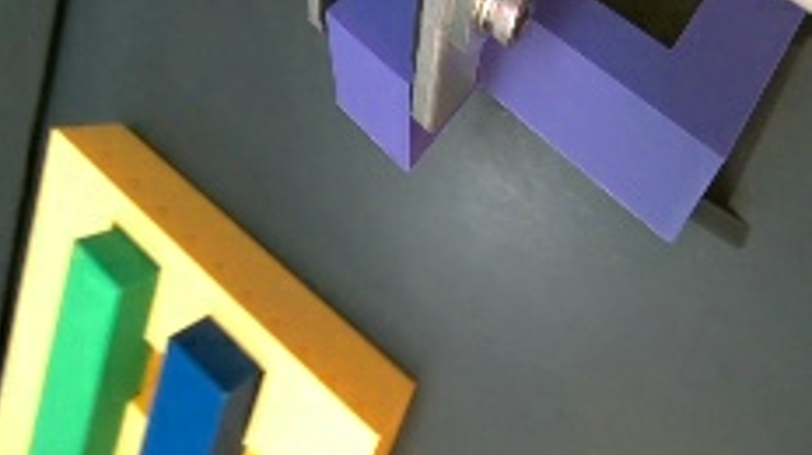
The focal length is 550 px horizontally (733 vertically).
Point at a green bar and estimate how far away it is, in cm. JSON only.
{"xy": [99, 358], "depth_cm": 27.5}
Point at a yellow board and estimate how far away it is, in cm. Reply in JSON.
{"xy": [327, 414], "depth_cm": 25.2}
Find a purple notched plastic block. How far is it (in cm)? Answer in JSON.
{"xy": [652, 124], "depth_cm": 13.8}
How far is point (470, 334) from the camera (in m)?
0.276
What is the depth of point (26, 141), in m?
0.399
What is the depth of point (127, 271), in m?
0.279
